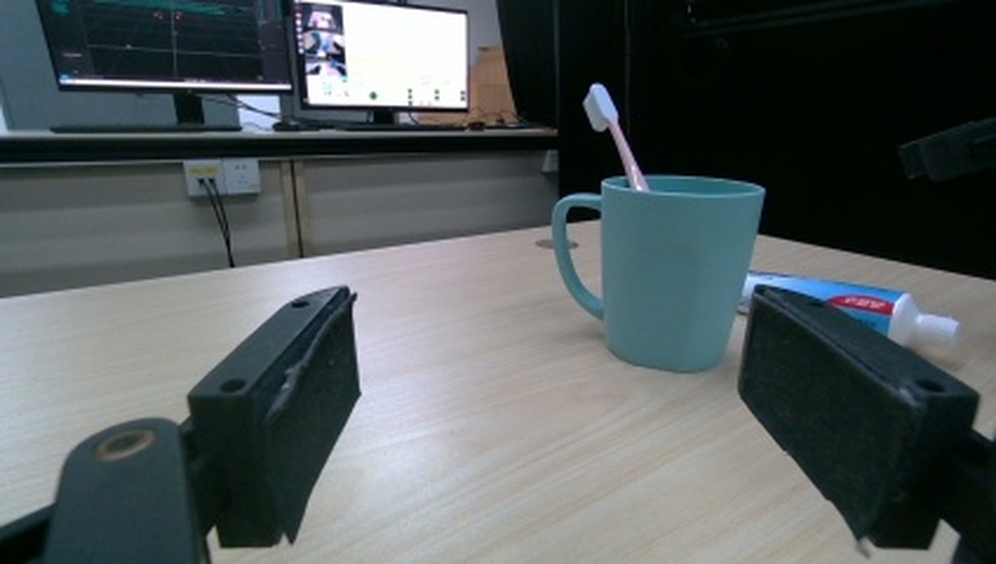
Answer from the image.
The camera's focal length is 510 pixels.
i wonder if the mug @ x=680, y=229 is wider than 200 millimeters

No.

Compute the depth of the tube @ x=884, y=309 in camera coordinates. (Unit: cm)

30.2 centimeters.

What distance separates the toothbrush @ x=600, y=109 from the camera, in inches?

12.9 inches.

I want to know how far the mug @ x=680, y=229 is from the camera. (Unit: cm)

25.4 centimeters.

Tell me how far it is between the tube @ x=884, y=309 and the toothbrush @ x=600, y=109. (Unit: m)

0.210 meters.

